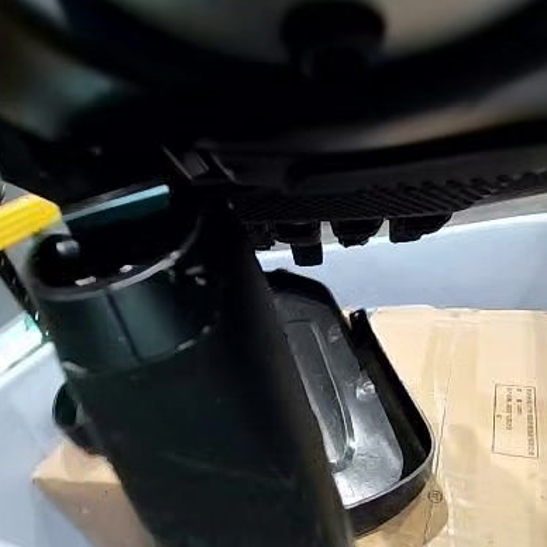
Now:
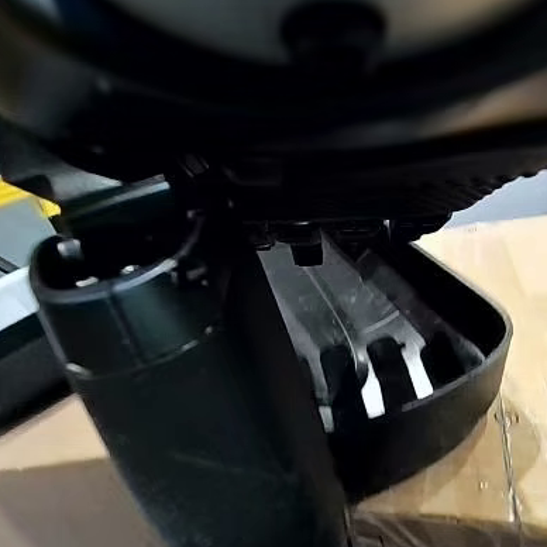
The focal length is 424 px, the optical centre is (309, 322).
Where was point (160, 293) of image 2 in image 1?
on the gripper
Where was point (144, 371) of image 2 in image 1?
on the gripper
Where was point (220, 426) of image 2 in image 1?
on the gripper
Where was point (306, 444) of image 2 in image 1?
on the gripper
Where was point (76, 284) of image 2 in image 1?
on the gripper
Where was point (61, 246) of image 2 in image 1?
on the gripper
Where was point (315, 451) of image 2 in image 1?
on the gripper
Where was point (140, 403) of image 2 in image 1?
on the gripper
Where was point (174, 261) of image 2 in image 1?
on the gripper
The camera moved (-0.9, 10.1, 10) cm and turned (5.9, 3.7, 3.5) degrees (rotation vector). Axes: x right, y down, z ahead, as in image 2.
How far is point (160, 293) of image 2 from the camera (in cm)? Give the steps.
Match in image 1: it moves with the camera, so can't triangulate
Depth by eye ≈ 5.6 cm
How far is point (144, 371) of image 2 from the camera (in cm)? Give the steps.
Match in image 1: it moves with the camera, so can't triangulate
Depth by eye ≈ 5.9 cm
